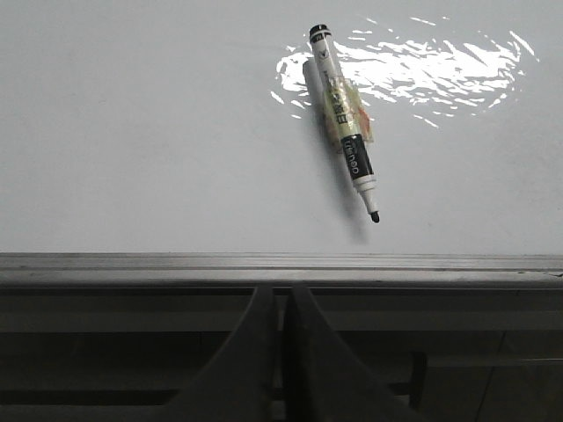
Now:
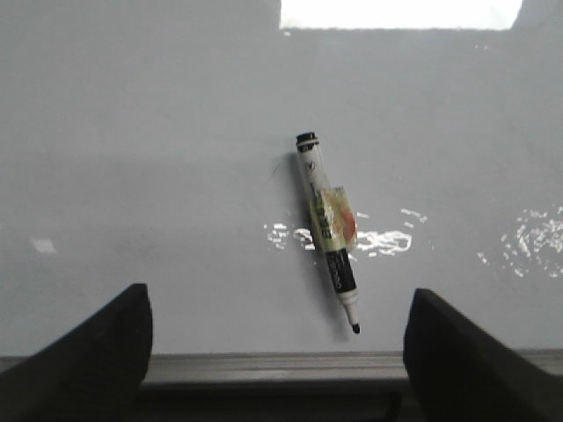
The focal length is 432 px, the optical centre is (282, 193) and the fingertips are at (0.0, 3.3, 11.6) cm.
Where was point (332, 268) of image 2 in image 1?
[349, 154]
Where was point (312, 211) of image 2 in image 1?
[326, 98]
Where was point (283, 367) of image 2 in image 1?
[296, 266]
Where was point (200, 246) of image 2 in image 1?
[212, 145]
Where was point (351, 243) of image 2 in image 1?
[365, 135]
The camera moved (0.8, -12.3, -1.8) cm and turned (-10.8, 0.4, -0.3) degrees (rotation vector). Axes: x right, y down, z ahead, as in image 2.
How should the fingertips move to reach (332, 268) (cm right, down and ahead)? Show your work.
In image 1: (349, 154)
Lens distortion: small
With the camera's turn undone = (349, 154) rotated by (10.8, -0.4, 0.3) degrees = (349, 70)
Parallax in y = 70 − 268 = -198 px
Pixels from centre = 70 − 193 = -123 px
Depth = (focal length × move down − pixels from centre × move ahead) ÷ parallax = (432 × (-12.3) − (-123) × (-1.8)) ÷ (-198) = (-5313.6 − 221.4) ÷ (-198) = -5535 ÷ (-198) = 28.0 cm
Right of the camera = (x − centre x) × depth ÷ focal length = (332 − 282) × 28.0 ÷ 432 = 3.2 cm
Down from the camera = (y − centre y) × depth ÷ focal length = (268 − 193) × 28.0 ÷ 432 = 4.9 cm
Offset = (right, down, depth) − fingertips = (3.2, 4.9, 28.0) − (0.0, 3.3, 11.6) = (3.2, 1.6, 16.4) cm
Between the fingers? no
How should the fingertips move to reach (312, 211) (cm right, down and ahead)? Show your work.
In image 1: (326, 98)
Lens distortion: small
With the camera's turn undone = (326, 98) rotated by (10.8, -0.4, 0.3) degrees = (326, 8)
Parallax in y = 8 − 211 = -203 px
Pixels from centre = 8 − 193 = -185 px
Depth = (focal length × move down − pixels from centre × move ahead) ÷ parallax = (432 × (-12.3) − (-185) × (-1.8)) ÷ (-203) = (-5313.6 − 333) ÷ (-203) = -5646.6 ÷ (-203) = 27.8 cm
Right of the camera = (x − centre x) × depth ÷ focal length = (312 − 282) × 27.8 ÷ 432 = 1.9 cm
Down from the camera = (y − centre y) × depth ÷ focal length = (211 − 193) × 27.8 ÷ 432 = 1.2 cm
Offset = (right, down, depth) − fingertips = (1.9, 1.2, 27.8) − (0.0, 3.3, 11.6) = (1.9, -2.1, 16.2) cm
Between the fingers? no
